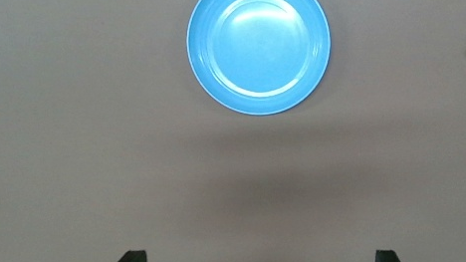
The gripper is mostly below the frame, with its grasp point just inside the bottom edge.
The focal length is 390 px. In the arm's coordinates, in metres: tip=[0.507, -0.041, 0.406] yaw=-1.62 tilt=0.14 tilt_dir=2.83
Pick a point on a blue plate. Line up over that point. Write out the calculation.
Blue plate: pixel (258, 34)
Going straight down, the gripper lands at: (289, 94)
Offset right in the picture ≈ -0.043 m
Offset up in the picture ≈ 0.085 m
Picture right, in the arm's axes = (cos(yaw), sin(yaw)) = (cos(-1.62), sin(-1.62)) = (-0.049, -0.999)
Picture up, in the arm's axes = (-sin(yaw), cos(yaw)) = (0.999, -0.049)
Move = offset right × picture right + offset up × picture up = -0.043 × (-0.049, -0.999) + 0.085 × (0.999, -0.049) = (0.087, 0.039) m
Target = tip + move = (0.507, -0.041) + (0.087, 0.039) = (0.594, -0.002) m
Distance to move = √(0.087² + 0.039²) = 0.095 m
Lined up already (within 0.02 m)? 0.095 ≥ 0.02, so no
